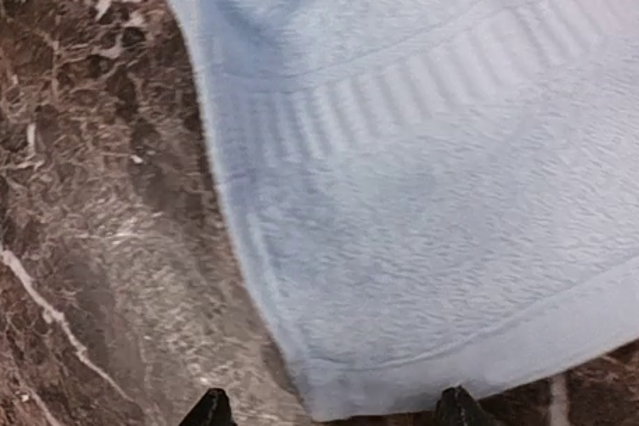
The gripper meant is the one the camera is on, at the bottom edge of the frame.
To get my fingers lined up with the towel at (491, 56), which way and how far do I move sideways (inches)?

1.4 to the right

Determine the axial distance between the fingertips and the towel at (491, 56). Use inches.

1.6

Up or down in my own frame, to aim at the towel at (491, 56)?

up

